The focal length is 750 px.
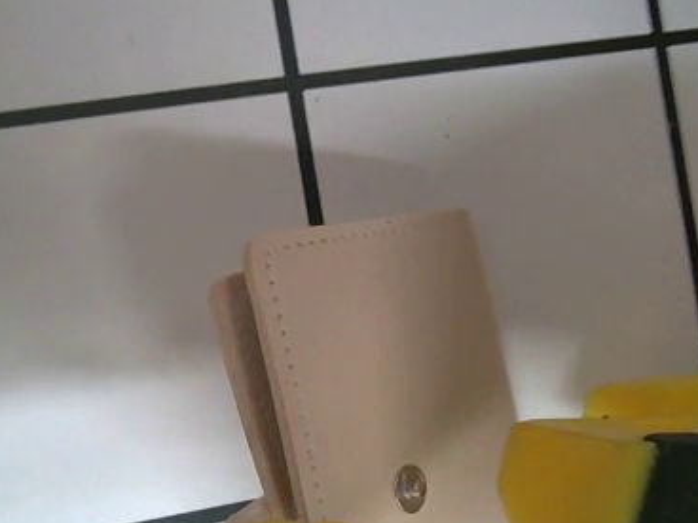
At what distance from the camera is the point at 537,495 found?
126mm

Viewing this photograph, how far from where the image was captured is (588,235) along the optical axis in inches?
7.83

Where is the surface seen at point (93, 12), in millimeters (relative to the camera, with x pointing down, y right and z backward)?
(-59, -60, -175)

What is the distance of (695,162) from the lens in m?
0.207

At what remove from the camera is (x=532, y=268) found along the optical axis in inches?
7.68

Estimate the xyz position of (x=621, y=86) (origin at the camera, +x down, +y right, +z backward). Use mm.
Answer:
(-46, 71, -203)

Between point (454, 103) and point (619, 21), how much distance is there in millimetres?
51

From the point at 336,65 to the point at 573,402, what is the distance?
104 millimetres

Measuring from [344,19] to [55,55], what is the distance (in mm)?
70

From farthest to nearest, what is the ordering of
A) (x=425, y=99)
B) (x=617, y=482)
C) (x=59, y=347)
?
(x=425, y=99), (x=59, y=347), (x=617, y=482)

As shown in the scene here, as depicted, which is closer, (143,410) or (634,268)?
(143,410)

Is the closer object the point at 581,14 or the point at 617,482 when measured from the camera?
the point at 617,482

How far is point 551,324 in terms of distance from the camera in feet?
0.640

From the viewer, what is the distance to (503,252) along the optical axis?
0.194m

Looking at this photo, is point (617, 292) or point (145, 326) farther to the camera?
point (617, 292)

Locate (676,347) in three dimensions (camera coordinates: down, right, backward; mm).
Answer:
(23, 86, -202)

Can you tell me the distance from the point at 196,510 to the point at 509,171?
0.114 m

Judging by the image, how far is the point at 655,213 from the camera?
8.00 inches

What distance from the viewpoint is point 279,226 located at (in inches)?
7.16

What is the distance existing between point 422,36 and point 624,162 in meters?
0.063

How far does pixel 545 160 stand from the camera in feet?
0.648

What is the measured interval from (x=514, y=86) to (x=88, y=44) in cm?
10.6

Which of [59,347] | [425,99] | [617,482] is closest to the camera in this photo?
[617,482]
